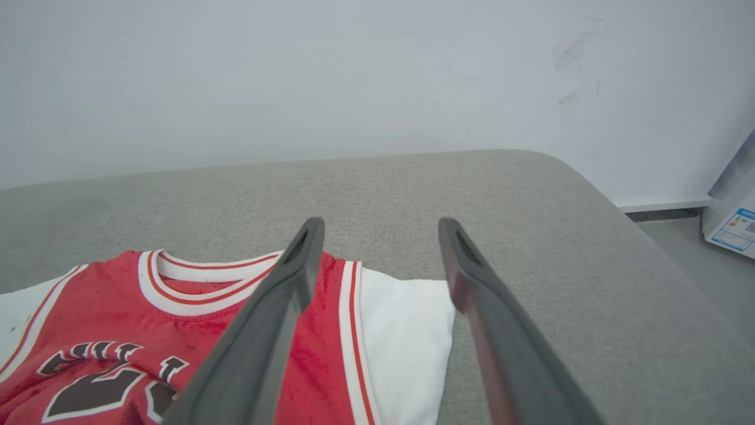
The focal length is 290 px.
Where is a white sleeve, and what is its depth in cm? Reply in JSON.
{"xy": [407, 309], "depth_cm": 23.8}
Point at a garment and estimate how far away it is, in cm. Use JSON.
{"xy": [114, 328], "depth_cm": 22.4}
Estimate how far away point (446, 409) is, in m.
0.189
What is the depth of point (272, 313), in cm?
7.0
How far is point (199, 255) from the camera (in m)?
0.295
